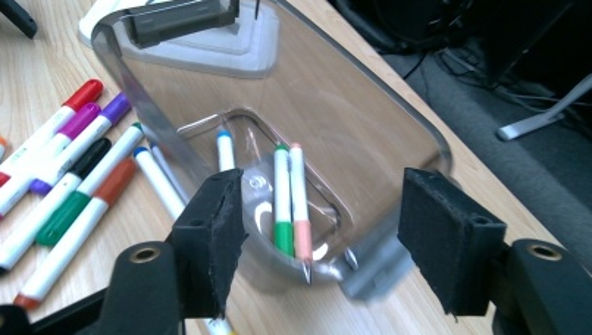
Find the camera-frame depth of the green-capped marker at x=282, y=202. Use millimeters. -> about 295 mm
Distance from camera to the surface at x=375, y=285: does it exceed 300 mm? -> no
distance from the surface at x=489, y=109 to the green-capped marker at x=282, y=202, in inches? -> about 68.4 in
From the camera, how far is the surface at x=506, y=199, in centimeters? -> about 39.1 cm
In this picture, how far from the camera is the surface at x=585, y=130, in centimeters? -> about 172.0 cm
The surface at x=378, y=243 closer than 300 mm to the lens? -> yes
